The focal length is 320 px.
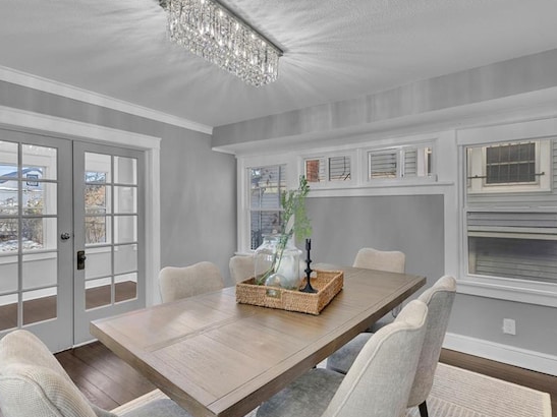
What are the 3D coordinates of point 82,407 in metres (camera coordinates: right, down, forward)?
(-0.51, 0.52, 0.83)

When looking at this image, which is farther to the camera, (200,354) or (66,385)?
(200,354)

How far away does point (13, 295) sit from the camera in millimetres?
2719

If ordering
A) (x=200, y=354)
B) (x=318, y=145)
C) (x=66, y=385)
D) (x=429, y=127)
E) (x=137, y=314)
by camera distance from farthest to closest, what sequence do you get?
1. (x=318, y=145)
2. (x=429, y=127)
3. (x=137, y=314)
4. (x=200, y=354)
5. (x=66, y=385)

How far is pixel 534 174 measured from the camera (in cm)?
290

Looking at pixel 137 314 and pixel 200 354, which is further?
pixel 137 314

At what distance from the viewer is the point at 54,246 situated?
295cm

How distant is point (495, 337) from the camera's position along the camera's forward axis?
2961 mm

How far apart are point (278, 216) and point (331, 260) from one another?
1.04 metres

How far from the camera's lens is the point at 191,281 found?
218 centimetres

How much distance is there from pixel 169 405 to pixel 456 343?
2.84 meters

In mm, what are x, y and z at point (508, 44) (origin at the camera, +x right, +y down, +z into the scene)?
(1553, -1113, 2239)

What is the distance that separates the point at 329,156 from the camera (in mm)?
3990

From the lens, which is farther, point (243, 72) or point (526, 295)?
point (526, 295)

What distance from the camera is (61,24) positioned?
1.92 metres

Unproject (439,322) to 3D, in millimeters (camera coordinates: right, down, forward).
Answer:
(749, 535, 1530)

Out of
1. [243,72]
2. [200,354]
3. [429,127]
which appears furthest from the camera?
[429,127]

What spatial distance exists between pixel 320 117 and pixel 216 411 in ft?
10.1

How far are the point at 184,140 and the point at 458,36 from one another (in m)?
3.00

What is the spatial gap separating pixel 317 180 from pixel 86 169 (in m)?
2.59

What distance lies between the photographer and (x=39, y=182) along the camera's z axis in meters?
2.85

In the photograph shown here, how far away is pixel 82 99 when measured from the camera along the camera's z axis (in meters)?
3.00

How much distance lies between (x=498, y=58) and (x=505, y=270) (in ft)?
6.06
